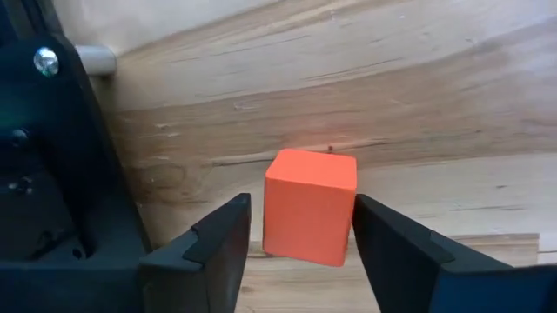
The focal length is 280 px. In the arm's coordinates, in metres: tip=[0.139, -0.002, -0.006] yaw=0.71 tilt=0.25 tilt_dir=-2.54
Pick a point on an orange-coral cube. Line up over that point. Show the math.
Orange-coral cube: at (310, 204)
Where the gripper would land: (306, 208)
Offset right in the image ≈ 0.003 m
Offset up in the image ≈ 0.008 m
Image right, in the arm's axes = (cos(yaw), sin(yaw)) = (cos(0.71), sin(0.71)) = (0.758, 0.652)
Image up, in the arm's axes = (-sin(yaw), cos(yaw)) = (-0.652, 0.758)
Move = offset right · image right + offset up · image up = 0.003 · (0.758, 0.652) + 0.008 · (-0.652, 0.758) = (-0.003, 0.008) m
Goal = tip + move = (0.139, -0.002) + (-0.003, 0.008) = (0.136, 0.006) m
Distance to move = √((-0.003)² + 0.008²) = 0.009 m
Lined up before the move (within 0.02 m)? 0.009 < 0.02, so yes
